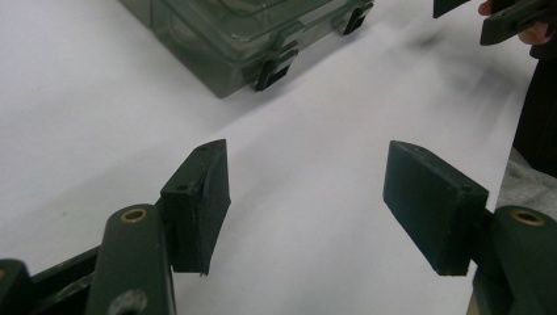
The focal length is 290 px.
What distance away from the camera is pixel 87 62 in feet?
0.509

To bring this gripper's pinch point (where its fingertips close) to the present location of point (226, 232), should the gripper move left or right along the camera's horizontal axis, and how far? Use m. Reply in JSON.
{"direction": "left", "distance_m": 0.035}

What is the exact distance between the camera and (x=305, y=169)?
0.571 ft

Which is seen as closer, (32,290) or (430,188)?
(32,290)

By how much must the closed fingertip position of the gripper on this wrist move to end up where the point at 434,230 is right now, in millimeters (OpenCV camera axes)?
(33, 18, -34)

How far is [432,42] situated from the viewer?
0.312m

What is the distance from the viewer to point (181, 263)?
0.246 feet

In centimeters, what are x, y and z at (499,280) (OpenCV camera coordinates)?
(4.7, 2.6, 6.1)

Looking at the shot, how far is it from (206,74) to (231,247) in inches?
3.90

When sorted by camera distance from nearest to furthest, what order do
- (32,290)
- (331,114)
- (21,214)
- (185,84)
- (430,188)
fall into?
(32,290) < (430,188) < (21,214) < (185,84) < (331,114)

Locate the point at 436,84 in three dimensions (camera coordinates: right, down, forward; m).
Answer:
(0.154, -0.071, 0.276)

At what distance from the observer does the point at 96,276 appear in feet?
0.166

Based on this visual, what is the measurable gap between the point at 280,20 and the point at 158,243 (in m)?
0.139

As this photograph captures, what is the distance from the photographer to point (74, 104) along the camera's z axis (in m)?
0.142

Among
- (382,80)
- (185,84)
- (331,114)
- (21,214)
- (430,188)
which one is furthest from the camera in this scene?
(382,80)

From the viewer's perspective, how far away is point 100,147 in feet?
0.450

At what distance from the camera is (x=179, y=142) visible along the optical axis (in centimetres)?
15.3

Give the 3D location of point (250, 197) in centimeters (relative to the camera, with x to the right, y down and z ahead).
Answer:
(-1.5, 2.1, 15.3)

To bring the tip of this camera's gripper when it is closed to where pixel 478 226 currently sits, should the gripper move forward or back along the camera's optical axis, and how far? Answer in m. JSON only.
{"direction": "back", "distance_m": 0.042}

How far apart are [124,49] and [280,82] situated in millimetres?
99

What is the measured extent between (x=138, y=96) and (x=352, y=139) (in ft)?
0.454

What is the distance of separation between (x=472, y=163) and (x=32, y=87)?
30.4 centimetres

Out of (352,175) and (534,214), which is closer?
(534,214)

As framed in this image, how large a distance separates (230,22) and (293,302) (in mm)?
141

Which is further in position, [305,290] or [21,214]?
[305,290]

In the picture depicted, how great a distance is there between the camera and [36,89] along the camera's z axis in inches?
5.46

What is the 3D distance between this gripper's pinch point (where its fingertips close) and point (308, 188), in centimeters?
6.0
